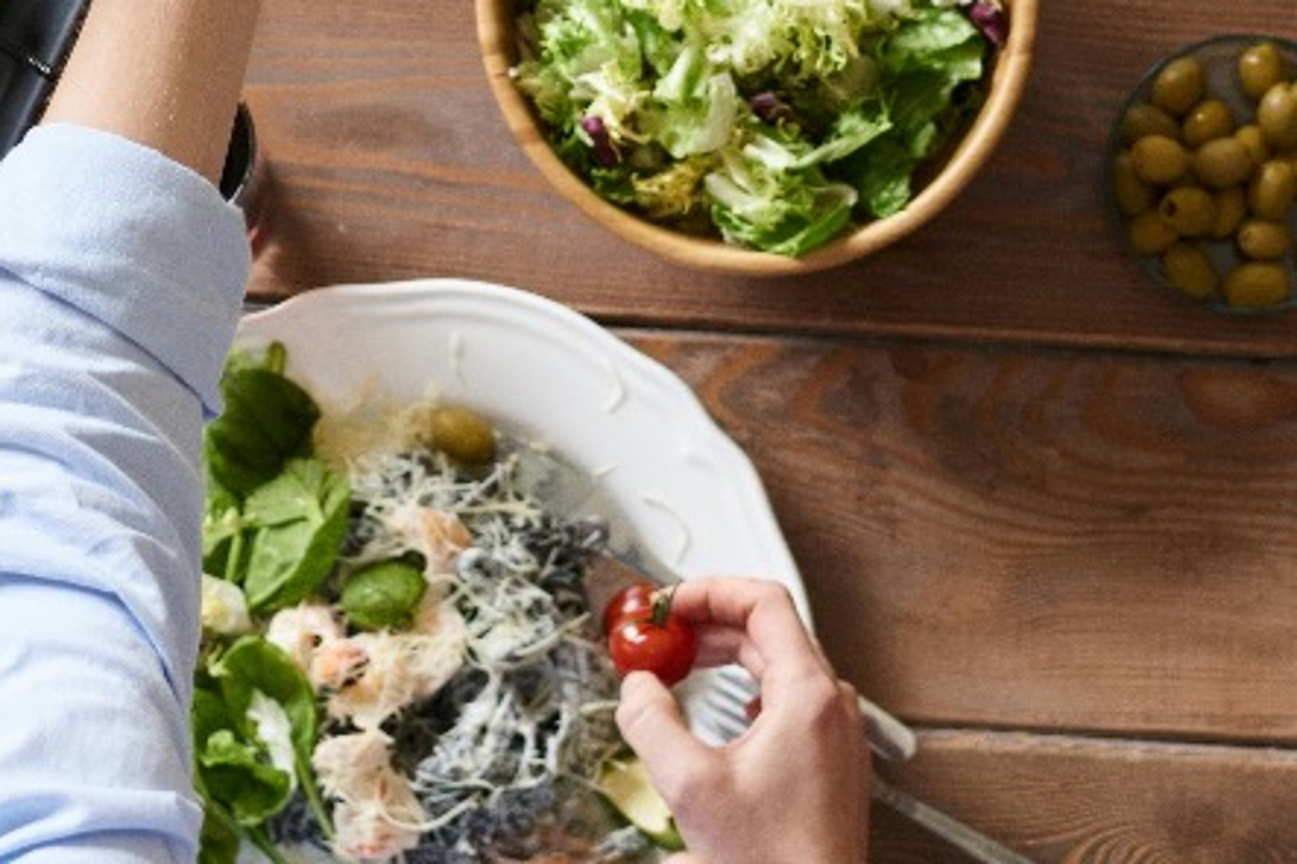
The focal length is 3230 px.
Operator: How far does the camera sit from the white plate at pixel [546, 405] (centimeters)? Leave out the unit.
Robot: 115.7
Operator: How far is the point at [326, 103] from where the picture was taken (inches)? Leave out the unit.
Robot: 47.1
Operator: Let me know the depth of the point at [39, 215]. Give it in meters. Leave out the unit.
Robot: 0.902
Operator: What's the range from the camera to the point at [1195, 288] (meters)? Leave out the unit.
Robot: 1.160
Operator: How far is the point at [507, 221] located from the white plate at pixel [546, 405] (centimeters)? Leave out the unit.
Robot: 7.4
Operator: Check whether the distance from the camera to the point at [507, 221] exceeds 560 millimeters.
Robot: Yes.
